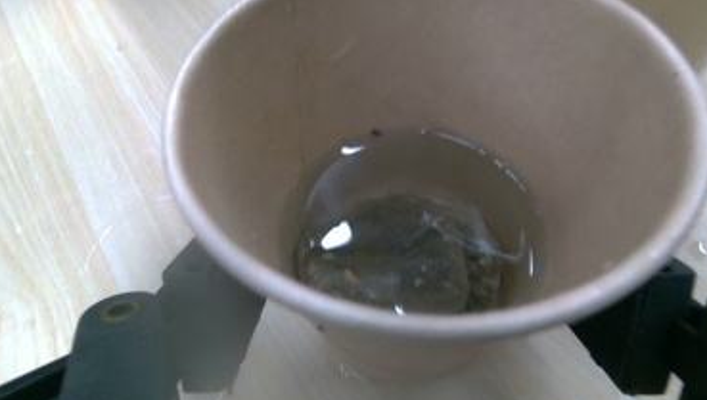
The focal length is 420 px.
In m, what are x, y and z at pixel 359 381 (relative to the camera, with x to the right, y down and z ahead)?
(0.002, 0.050, 0.116)

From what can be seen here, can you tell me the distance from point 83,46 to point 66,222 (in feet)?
0.36

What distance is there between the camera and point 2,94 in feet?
0.65

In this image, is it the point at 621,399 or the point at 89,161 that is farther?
the point at 89,161

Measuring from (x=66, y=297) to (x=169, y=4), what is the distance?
0.552ft

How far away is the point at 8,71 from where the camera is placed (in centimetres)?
20.6

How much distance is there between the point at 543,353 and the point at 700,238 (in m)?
0.07

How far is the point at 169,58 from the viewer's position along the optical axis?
20.3 cm

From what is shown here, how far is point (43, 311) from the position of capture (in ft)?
0.44

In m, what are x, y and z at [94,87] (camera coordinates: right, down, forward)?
(-0.119, -0.052, 0.195)

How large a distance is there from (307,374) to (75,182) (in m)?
0.12

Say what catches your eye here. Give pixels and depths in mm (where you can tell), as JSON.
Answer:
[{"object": "soaked tea bag", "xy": [393, 257]}, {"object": "cup", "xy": [441, 117], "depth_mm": 111}]

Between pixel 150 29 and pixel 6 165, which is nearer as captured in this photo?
pixel 6 165

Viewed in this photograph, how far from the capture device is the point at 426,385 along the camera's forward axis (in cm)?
11.4

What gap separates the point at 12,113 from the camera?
0.19 metres

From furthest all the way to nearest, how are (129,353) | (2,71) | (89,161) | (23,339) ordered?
(2,71) → (89,161) → (23,339) → (129,353)

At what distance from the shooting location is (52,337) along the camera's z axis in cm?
12.9

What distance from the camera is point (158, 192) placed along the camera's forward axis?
0.16m
